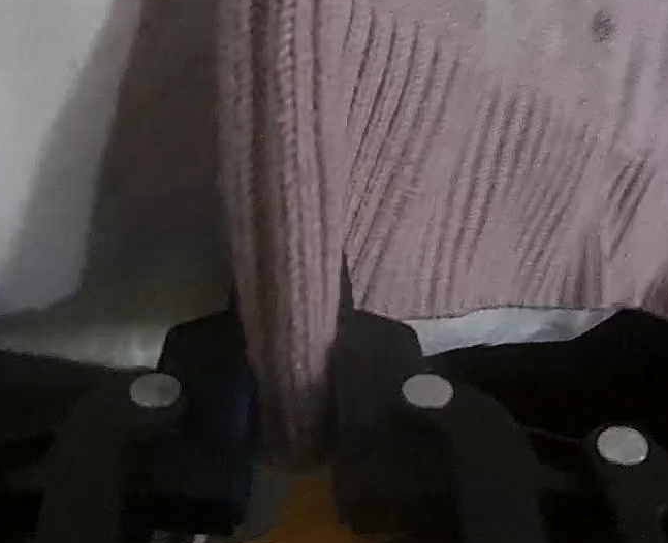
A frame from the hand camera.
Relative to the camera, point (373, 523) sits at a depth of 7.8 cm.
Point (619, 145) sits 24.2 cm from the camera.
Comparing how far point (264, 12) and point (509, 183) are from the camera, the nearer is point (264, 12).
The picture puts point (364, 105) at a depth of 12.7 cm.
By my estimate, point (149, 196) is 10.2 cm from the camera.
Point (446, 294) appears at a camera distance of 17.9 cm.
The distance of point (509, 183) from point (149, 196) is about 11.7 cm.
